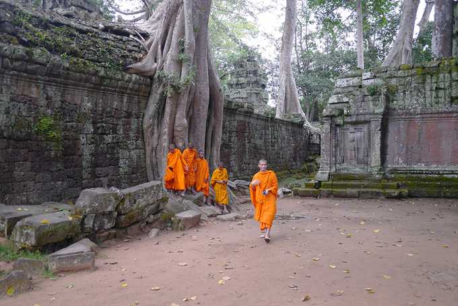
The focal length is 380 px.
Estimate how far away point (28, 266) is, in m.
3.918
